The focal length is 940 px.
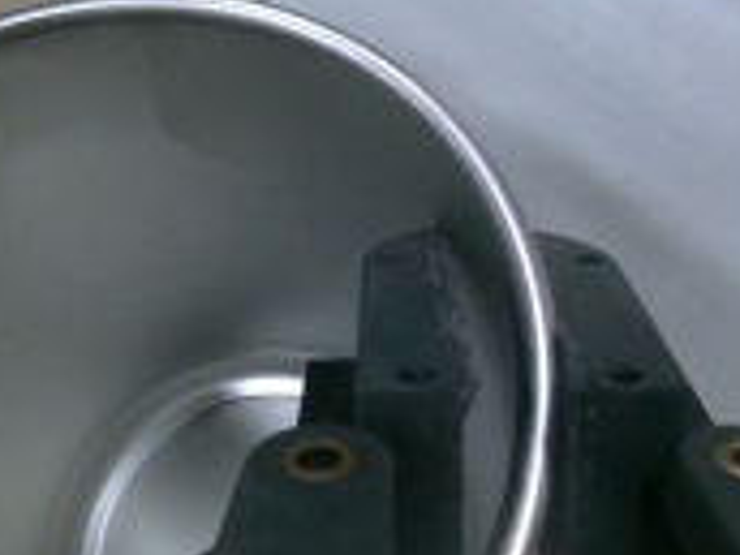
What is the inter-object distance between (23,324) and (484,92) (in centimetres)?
13.8

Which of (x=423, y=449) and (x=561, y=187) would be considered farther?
(x=561, y=187)

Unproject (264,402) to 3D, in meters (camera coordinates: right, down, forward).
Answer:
(-0.020, 0.023, 0.178)

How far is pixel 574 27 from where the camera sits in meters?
0.256

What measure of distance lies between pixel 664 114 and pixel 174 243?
139 millimetres

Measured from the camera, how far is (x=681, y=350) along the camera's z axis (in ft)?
0.679

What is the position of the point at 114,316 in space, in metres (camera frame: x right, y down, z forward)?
(-0.045, 0.007, 0.167)

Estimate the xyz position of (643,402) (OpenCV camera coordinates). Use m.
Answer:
(0.022, 0.010, 0.076)

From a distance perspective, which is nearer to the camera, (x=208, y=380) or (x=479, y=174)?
(x=479, y=174)

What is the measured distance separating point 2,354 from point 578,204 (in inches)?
5.36

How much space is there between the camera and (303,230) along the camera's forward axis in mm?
158

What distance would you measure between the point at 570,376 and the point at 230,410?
0.350 feet

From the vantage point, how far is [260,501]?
0.067 m

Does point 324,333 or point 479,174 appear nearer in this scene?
point 479,174

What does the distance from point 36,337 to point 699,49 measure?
18.5 cm

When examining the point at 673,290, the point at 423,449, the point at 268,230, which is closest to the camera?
the point at 423,449

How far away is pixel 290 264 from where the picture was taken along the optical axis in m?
0.165

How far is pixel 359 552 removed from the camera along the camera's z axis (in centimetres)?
6.1

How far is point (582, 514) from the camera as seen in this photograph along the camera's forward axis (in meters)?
0.079

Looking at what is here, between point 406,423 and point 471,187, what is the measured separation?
0.034m

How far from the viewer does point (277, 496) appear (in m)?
0.068

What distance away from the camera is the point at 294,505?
0.066 m

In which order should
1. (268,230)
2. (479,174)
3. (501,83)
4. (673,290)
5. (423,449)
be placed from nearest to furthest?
(423,449)
(479,174)
(268,230)
(673,290)
(501,83)
